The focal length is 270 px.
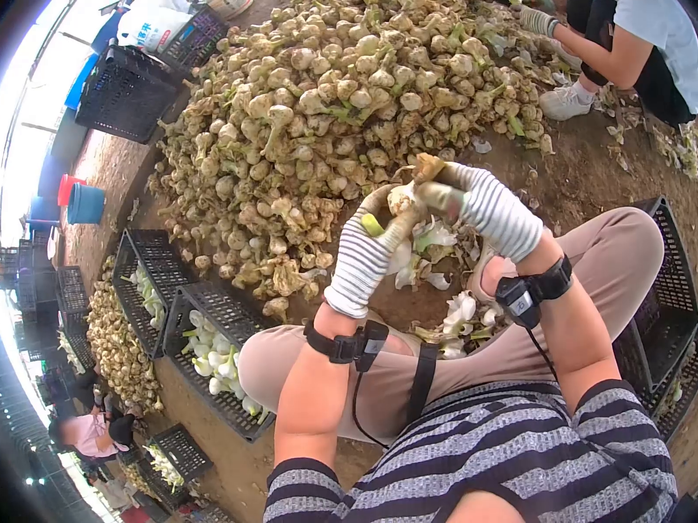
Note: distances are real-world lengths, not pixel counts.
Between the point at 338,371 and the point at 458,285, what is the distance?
46.6cm

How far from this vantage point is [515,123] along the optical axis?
0.537 m

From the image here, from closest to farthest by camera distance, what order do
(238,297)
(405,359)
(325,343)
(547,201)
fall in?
1. (325,343)
2. (405,359)
3. (547,201)
4. (238,297)

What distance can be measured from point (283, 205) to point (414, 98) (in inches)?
15.42

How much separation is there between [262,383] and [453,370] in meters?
0.301

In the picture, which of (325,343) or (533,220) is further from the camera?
(325,343)

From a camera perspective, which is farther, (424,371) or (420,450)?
(424,371)

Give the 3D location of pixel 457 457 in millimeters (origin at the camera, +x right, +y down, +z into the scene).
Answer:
(99, 187, 187)

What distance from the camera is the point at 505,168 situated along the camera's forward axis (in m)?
0.603

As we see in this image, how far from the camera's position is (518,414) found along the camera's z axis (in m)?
0.197

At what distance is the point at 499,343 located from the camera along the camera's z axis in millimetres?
389

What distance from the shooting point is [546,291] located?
9.26 inches

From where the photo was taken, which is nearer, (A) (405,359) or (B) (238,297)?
(A) (405,359)

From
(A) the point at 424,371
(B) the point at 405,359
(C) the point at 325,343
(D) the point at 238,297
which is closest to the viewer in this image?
(C) the point at 325,343

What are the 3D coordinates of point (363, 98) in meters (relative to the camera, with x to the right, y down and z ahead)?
(0.024, -0.336, 0.476)

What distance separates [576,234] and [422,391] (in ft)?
1.195

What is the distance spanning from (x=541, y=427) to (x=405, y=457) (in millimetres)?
142

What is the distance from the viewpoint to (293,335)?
39.1 cm

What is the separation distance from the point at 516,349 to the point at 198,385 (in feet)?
2.825

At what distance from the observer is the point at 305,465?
237 millimetres

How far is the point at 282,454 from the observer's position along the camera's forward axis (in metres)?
0.266

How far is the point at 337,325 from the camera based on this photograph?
303 mm

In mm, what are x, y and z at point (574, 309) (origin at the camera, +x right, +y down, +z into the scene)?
(240, 52, 208)
